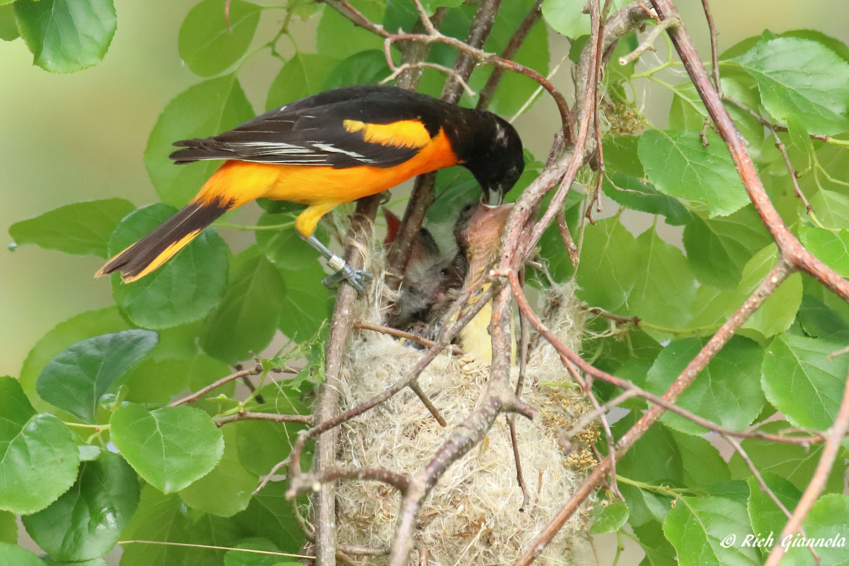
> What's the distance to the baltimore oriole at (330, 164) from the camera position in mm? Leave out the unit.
473
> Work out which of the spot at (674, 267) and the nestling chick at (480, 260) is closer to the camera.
spot at (674, 267)
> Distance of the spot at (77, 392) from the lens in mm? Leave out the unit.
391
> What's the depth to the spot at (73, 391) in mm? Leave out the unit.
390
